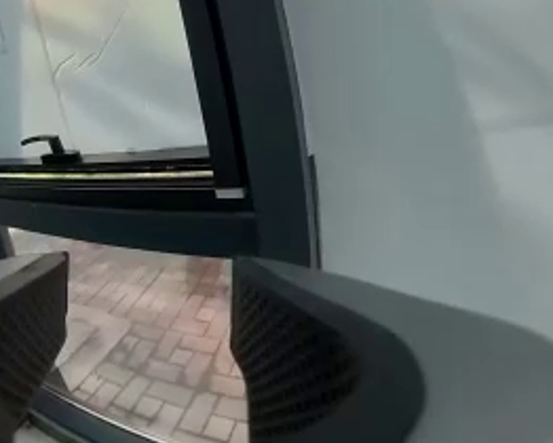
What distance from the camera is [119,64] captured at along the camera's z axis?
17.31 inches

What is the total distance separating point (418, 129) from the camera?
0.395m

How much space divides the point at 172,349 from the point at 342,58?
1373 millimetres

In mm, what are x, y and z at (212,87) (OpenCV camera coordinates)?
(-61, -134, 304)

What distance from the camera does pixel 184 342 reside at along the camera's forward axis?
4.652ft

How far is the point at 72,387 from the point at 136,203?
1224mm

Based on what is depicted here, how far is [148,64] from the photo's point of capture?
435 mm

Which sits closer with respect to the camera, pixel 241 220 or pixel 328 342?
pixel 328 342

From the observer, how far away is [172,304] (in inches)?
57.57

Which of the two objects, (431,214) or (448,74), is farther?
(431,214)

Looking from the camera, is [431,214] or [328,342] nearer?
[328,342]

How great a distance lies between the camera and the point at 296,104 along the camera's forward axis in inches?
11.92

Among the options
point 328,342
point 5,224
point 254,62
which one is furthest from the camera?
point 5,224

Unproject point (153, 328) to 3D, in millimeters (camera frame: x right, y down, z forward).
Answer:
(-538, 525, 1482)

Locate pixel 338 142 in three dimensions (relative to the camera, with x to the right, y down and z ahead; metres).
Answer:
(0.081, -0.095, 0.414)

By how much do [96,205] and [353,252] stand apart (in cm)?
37.8

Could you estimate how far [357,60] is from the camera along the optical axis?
1.181 feet

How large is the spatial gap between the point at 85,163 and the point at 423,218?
554 mm

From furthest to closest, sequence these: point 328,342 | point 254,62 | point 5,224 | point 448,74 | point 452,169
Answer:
point 5,224 → point 452,169 → point 448,74 → point 254,62 → point 328,342

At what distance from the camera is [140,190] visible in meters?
0.398

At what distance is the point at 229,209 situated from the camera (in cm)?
38.3

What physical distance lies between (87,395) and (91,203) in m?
1.137

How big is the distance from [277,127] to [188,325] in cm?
135.4
